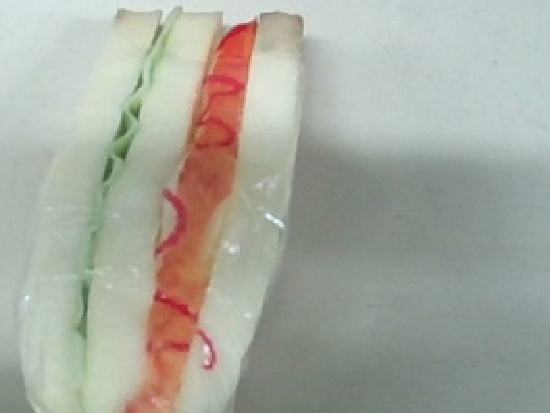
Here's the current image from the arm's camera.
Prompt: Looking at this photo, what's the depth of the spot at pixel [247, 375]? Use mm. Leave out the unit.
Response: 226

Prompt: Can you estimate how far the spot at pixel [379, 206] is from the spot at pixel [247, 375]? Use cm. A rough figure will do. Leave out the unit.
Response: 6

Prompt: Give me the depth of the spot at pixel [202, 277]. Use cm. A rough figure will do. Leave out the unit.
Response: 13

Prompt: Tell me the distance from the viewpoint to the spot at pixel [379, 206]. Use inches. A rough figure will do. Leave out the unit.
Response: 9

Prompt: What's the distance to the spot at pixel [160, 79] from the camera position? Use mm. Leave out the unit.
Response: 156

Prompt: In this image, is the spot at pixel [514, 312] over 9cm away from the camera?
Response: yes

